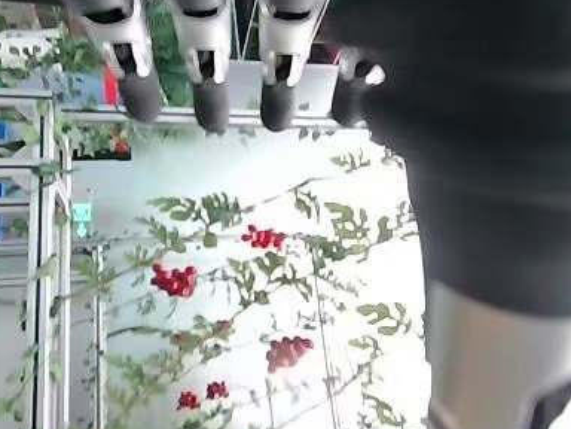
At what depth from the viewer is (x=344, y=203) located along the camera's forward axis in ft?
3.272

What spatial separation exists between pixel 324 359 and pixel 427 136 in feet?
2.792

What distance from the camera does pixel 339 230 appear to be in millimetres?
962

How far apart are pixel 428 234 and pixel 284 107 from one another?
0.372ft

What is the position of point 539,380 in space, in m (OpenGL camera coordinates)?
(0.042, -0.028, -0.078)

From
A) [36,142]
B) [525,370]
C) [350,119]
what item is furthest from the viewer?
[36,142]

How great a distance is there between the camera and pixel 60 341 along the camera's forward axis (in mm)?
757

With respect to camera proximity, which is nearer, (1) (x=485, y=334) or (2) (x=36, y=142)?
(1) (x=485, y=334)

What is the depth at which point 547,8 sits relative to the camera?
0.053 m

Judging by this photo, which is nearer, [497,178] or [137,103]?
[497,178]

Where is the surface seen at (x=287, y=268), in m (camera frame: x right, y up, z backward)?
(0.004, -0.110, -0.919)

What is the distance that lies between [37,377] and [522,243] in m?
0.798

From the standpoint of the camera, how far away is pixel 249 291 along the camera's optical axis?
0.895m

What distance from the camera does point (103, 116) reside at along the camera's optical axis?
0.959 meters

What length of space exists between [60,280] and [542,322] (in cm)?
86.4

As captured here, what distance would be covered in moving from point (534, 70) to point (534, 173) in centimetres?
1.2

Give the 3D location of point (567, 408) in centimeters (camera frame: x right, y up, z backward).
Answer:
(4.9, -3.4, -8.1)

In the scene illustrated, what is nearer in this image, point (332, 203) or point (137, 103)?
point (137, 103)

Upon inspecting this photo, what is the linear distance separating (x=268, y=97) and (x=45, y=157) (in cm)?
81.8

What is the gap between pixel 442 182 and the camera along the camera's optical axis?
2.74 inches

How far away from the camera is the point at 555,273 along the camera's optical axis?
0.067m

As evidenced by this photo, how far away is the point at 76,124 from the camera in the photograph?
0.952m

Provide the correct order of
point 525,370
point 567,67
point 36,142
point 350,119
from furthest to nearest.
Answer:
point 36,142 > point 350,119 > point 525,370 > point 567,67
